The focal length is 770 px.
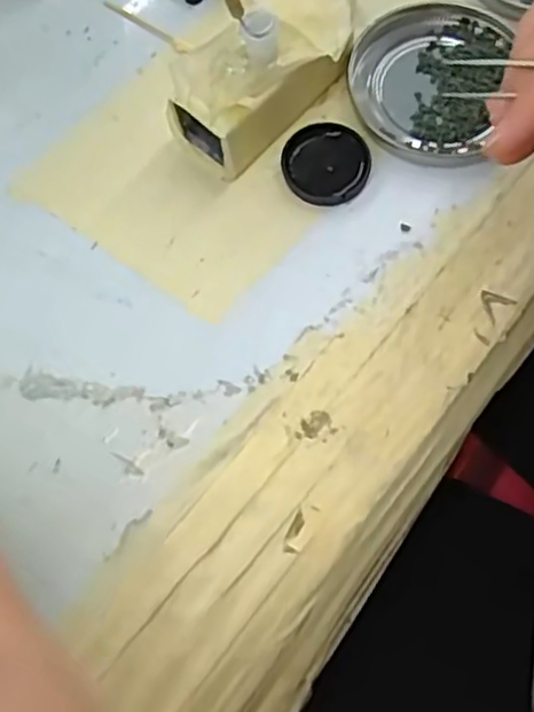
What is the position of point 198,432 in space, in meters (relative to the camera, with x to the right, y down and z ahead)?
(-0.024, 0.027, 0.284)

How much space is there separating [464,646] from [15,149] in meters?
0.44

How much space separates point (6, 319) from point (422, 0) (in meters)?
0.22

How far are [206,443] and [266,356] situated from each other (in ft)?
0.13

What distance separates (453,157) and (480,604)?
35.5 centimetres

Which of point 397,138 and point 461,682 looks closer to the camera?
point 397,138

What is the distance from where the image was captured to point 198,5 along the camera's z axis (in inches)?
13.62

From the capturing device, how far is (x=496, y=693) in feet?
1.74

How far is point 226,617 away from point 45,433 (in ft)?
0.30

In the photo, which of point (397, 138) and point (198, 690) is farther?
point (397, 138)

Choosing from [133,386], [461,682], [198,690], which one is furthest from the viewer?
[461,682]

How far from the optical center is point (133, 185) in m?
0.32

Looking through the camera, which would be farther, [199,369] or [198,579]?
[199,369]

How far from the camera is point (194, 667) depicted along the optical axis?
25.2 centimetres

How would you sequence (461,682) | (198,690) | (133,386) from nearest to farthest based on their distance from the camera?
(198,690), (133,386), (461,682)

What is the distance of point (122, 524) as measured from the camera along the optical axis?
0.28m

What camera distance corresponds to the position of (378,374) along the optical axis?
0.935 ft

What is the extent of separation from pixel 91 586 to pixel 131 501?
30mm

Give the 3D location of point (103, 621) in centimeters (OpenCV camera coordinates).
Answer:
(-5.2, 8.5, 26.1)

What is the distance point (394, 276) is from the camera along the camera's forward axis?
298 millimetres

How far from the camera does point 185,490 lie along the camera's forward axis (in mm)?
277

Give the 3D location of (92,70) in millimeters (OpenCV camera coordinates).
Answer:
(-78, -127, 339)

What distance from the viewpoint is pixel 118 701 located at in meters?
0.25
